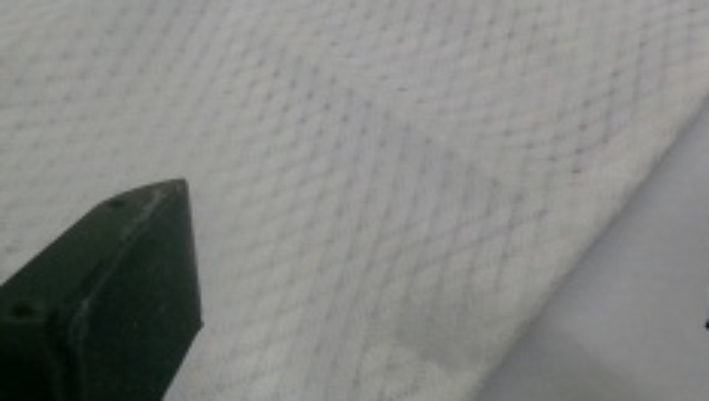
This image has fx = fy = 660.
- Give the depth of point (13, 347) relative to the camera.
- Roughly 0.07 meters.
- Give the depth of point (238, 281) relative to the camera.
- Roughly 0.16 meters.
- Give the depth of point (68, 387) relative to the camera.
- Roughly 0.07 meters.
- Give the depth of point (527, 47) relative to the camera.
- Roughly 0.18 meters.
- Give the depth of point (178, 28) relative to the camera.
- Roughly 0.20 meters.
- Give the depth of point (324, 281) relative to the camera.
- Roughly 0.15 meters.
